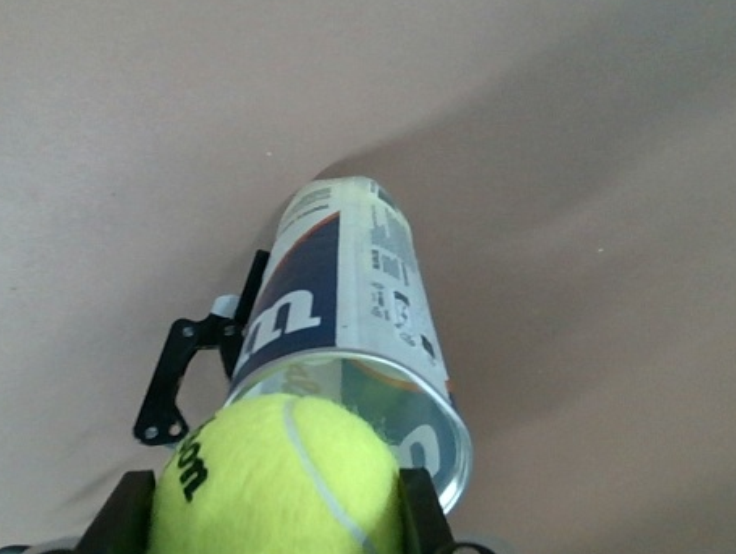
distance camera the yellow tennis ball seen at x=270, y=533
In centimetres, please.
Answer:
around 12.7 centimetres
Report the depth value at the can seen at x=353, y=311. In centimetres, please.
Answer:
around 19.2 centimetres
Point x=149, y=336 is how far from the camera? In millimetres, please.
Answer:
around 378 millimetres
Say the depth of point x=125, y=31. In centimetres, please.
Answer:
around 31.2 centimetres
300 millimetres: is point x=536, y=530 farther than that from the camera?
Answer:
yes
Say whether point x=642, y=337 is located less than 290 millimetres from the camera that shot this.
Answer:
no
